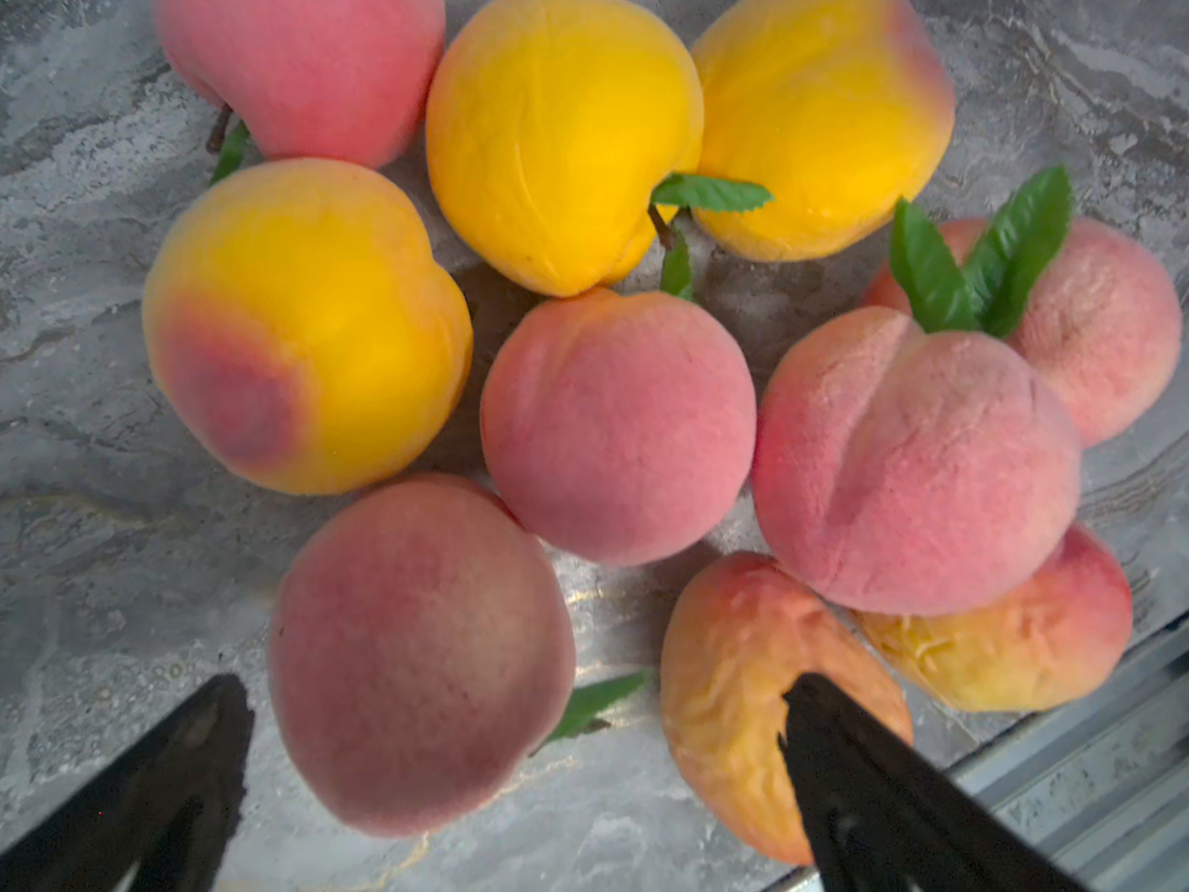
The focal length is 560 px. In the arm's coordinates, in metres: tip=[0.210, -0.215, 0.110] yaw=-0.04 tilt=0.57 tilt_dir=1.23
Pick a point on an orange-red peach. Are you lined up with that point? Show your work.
Orange-red peach: at (418, 628)
Going straight down, the gripper lands at: (497, 652)
Offset right in the picture ≈ -0.016 m
Offset up in the picture ≈ 0.005 m
Picture right, in the arm's axes = (cos(yaw), sin(yaw)) = (cos(-0.04), sin(-0.04)) = (0.999, -0.040)
Picture up, in the arm's axes = (-sin(yaw), cos(yaw)) = (0.040, 0.999)
Move = offset right × picture right + offset up × picture up = -0.016 × (0.999, -0.040) + 0.005 × (0.040, 0.999) = (-0.016, 0.006) m
Goal = tip + move = (0.210, -0.215) + (-0.016, 0.006) = (0.194, -0.209) m
Length of the move = √((-0.016)² + 0.006²) = 0.017 m
Lined up (within 0.02 m)? 0.017 < 0.02, so yes
